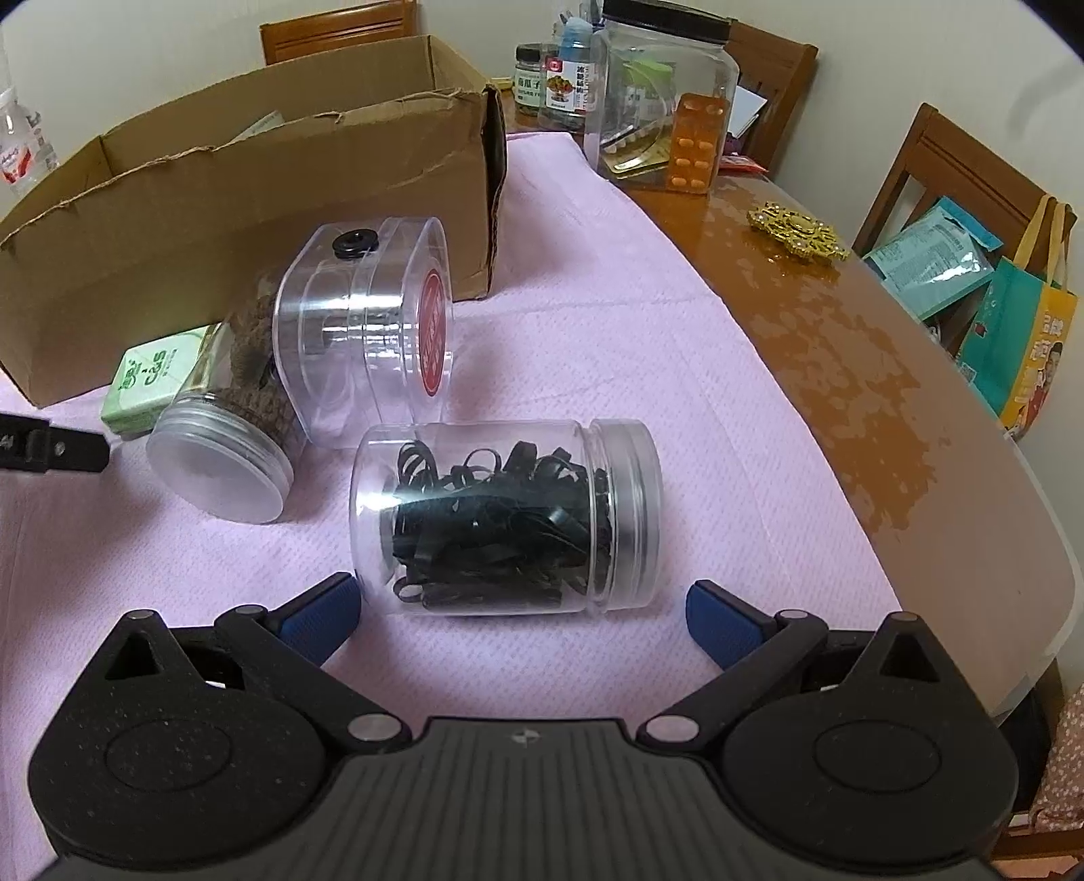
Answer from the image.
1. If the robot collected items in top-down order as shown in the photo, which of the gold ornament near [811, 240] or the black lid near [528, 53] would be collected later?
The gold ornament
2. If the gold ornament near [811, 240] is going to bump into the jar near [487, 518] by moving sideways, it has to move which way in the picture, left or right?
Left
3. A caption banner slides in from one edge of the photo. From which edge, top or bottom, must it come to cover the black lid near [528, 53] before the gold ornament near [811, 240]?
Top
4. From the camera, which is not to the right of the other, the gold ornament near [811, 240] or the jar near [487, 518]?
The jar
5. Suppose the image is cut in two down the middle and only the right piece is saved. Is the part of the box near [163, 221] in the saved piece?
No
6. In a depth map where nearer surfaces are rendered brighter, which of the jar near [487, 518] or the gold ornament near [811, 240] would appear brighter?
The jar
